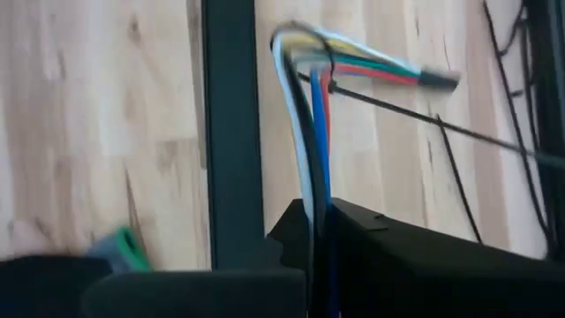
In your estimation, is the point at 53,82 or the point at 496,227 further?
the point at 496,227

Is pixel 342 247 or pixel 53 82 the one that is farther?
pixel 53 82

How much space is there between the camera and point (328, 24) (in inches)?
11.29

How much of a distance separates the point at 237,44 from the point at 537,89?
31.9cm

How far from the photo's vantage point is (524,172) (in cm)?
30.0

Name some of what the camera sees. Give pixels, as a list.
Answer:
- thin black strand (398, 111)

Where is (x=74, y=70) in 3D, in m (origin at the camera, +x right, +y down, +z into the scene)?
(-0.197, -0.085, 0.266)

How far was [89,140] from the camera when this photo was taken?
265mm

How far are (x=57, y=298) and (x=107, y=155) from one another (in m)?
0.129

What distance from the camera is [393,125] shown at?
11.40 inches

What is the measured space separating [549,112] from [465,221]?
0.468 ft

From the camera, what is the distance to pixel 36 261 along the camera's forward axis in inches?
9.96

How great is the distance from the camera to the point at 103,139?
26.6 centimetres

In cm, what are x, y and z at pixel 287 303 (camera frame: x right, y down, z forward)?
(0.0, 1.8, 3.6)

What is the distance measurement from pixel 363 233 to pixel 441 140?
0.887 feet

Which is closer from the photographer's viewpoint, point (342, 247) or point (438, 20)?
point (342, 247)

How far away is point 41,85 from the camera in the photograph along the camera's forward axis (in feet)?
0.864

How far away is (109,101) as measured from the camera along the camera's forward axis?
0.878 feet
